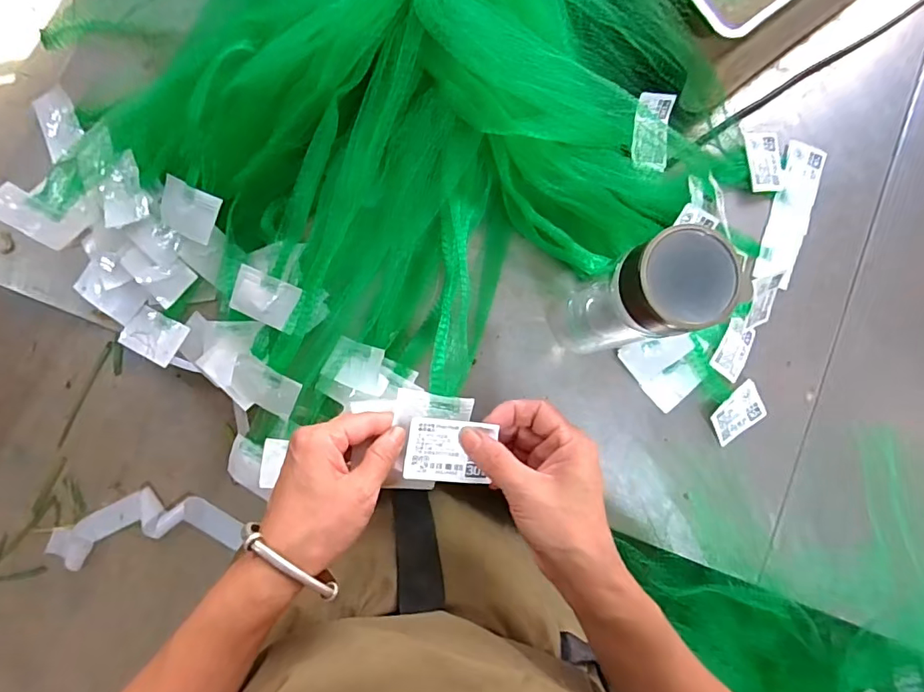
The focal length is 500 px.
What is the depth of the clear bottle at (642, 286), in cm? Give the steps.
Edges: (548, 315), (745, 265)
True size ≈ 16.1 cm
Size in pixels = √((745 − 548)² + (315 − 265)²) = 203 px
Depth = focal length × true size / size in pixels = 500 × 16.1 / 203 = 39.7 cm
